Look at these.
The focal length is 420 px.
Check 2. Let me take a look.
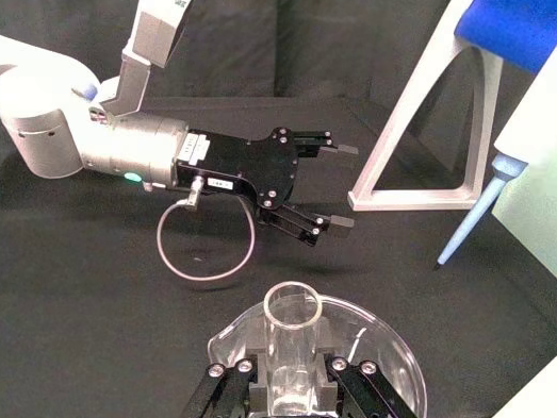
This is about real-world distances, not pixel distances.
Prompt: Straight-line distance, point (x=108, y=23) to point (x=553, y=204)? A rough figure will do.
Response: 83 centimetres

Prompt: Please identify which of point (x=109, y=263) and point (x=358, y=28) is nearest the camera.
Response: Point (x=109, y=263)

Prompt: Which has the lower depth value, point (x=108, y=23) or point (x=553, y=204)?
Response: Point (x=108, y=23)

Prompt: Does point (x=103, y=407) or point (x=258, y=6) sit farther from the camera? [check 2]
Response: Point (x=258, y=6)

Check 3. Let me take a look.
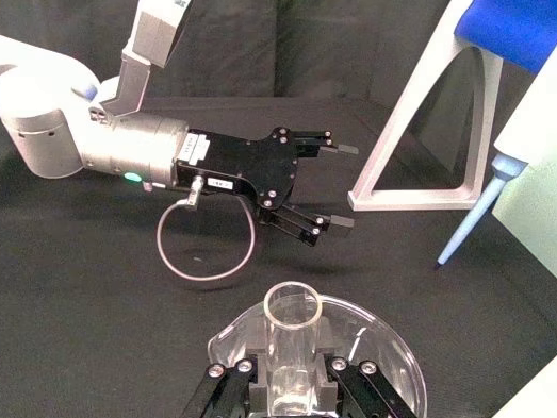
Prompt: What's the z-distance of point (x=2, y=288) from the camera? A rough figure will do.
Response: 35 centimetres

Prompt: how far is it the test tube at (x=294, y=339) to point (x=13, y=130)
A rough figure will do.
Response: 29 centimetres

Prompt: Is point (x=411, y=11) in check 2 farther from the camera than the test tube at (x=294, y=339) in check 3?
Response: Yes

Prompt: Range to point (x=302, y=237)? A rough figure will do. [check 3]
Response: 34 centimetres

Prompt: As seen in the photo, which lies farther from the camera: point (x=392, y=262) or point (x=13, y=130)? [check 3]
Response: Point (x=392, y=262)

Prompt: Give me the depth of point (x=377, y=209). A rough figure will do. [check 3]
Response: 51 centimetres

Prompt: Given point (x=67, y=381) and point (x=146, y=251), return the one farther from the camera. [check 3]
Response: Point (x=146, y=251)

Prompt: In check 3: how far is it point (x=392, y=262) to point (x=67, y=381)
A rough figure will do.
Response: 31 centimetres

